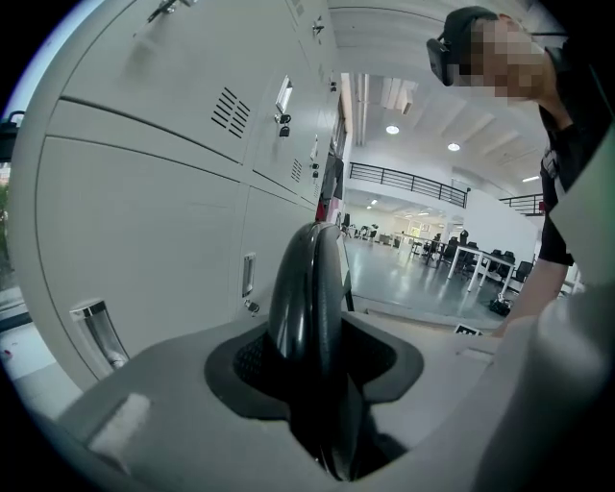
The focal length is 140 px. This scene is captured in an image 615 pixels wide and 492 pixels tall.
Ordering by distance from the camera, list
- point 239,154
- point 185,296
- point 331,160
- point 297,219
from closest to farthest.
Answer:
point 185,296
point 239,154
point 297,219
point 331,160

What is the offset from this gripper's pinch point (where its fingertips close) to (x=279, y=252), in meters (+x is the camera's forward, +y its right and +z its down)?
(0.352, -0.109, -0.017)

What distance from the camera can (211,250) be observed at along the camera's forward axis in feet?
0.681

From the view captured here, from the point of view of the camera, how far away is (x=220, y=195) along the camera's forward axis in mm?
200

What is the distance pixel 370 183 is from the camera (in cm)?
633.2

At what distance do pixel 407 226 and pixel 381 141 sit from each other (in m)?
4.159

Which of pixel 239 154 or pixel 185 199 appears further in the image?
pixel 239 154

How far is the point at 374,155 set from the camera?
6.012 meters

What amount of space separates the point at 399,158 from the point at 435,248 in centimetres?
436.2

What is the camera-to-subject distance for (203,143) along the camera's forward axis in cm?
14.3

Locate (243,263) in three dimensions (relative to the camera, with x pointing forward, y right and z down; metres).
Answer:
(0.297, -0.145, 0.050)

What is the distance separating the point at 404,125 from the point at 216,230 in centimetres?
784.1

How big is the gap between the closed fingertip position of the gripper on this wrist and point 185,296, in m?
0.203

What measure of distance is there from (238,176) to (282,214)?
20.6cm

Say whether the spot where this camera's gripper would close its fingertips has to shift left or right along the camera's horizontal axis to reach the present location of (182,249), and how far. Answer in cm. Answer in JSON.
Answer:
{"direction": "left", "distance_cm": 17.8}

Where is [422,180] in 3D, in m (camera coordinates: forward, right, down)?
(5.438, 5.185, -2.816)

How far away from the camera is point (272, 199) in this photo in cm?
35.2

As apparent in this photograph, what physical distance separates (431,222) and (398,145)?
386.3cm

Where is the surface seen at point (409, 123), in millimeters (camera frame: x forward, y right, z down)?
(4327, 4160, -4918)

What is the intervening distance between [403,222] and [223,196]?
23.997 ft

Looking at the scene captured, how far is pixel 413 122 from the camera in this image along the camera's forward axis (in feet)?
13.726

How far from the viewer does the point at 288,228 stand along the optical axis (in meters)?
0.495

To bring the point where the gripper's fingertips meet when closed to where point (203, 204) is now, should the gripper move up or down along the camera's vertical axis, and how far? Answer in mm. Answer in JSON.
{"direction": "up", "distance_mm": 105}

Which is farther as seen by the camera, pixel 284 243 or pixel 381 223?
pixel 381 223

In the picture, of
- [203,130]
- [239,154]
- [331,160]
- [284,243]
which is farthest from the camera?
[331,160]

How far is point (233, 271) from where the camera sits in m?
0.268

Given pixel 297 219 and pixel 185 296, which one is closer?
pixel 185 296
